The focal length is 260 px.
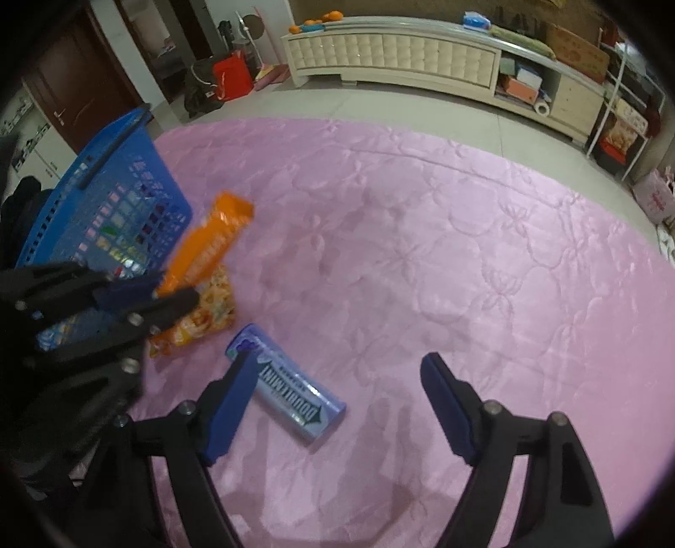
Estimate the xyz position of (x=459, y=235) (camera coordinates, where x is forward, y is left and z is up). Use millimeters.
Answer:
(180, -92, 39)

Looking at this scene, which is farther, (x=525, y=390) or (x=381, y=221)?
(x=381, y=221)

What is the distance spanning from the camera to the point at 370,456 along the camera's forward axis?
0.13m

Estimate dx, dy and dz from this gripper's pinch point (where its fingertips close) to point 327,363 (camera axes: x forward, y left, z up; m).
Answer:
(0.029, 0.009, -0.012)

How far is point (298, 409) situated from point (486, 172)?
0.827 ft

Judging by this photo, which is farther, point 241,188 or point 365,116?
point 365,116

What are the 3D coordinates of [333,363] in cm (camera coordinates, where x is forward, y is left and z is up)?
(15.8, 0.3, -4.8)

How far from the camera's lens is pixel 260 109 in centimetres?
116.4

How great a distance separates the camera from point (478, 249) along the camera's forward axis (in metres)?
0.17

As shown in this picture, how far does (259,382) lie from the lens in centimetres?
14.1

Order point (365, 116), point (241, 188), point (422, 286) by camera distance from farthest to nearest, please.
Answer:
point (365, 116) → point (241, 188) → point (422, 286)

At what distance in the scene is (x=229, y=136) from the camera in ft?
0.97

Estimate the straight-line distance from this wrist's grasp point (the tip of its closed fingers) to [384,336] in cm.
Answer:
4.1

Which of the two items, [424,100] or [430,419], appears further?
[424,100]

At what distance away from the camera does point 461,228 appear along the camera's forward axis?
7.16 inches

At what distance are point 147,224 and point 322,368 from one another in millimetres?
193

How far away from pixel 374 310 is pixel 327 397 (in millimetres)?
64

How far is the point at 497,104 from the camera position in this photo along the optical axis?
854 mm

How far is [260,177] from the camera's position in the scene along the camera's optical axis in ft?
0.79

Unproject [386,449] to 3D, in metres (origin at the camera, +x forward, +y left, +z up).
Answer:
(0.131, -0.028, -0.097)

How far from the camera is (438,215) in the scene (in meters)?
0.19

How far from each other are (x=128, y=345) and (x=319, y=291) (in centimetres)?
12.6

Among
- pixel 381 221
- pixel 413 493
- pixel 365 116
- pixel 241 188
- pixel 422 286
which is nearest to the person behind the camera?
pixel 413 493

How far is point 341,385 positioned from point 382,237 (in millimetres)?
109

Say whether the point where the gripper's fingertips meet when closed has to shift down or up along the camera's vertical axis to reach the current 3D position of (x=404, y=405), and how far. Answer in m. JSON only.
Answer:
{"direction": "down", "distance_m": 0.035}

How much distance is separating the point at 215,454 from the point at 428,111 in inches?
50.87

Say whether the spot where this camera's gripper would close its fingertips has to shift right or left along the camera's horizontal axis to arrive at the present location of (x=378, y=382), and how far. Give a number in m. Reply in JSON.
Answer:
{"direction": "right", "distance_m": 0.023}
